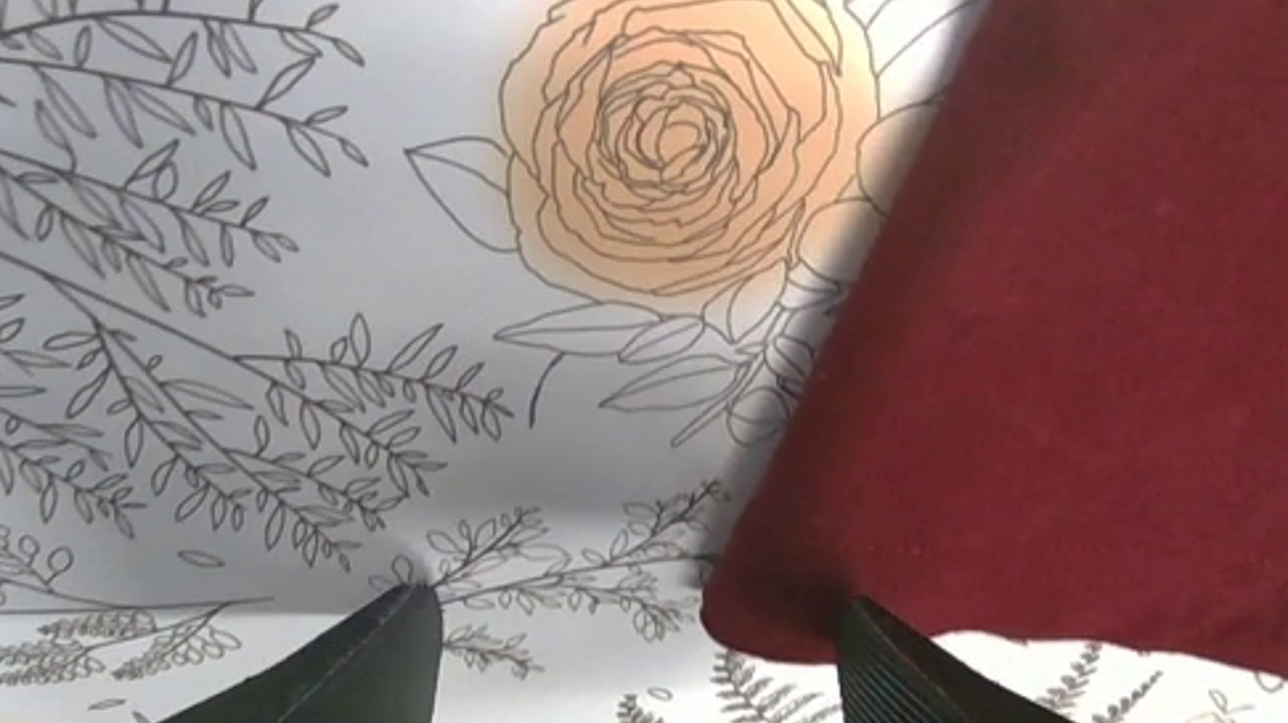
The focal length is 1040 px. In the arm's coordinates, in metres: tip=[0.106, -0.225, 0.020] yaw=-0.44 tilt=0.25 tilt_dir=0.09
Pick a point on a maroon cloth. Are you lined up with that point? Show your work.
Maroon cloth: pixel (1162, 377)
Going straight down, the gripper lands at: (613, 568)
Gap right in the picture: about 0.073 m
Gap up in the picture: about 0.032 m
Picture right, in the arm's axes = (cos(yaw), sin(yaw)) = (cos(-0.44), sin(-0.44)) = (0.905, -0.426)
Picture up, in the arm's axes = (-sin(yaw), cos(yaw)) = (0.426, 0.905)
Move = gap right * picture right + gap up * picture up = 0.073 * (0.905, -0.426) + 0.032 * (0.426, 0.905) = (0.080, -0.002) m
New position = tip + move = (0.106, -0.225) + (0.080, -0.002) = (0.186, -0.227) m
Distance to move = sqrt(0.080^2 + (-0.002)^2) = 0.080 m
Lined up (within 0.02 m)? 0.080 >= 0.02, so no
